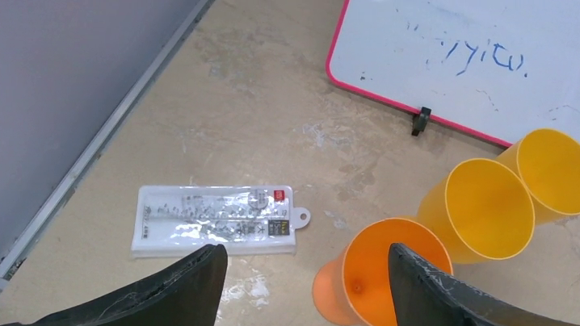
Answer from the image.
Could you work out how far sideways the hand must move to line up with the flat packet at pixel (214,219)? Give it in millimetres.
117 mm to the left
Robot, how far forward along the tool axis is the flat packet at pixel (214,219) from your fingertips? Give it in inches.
~6.4 in
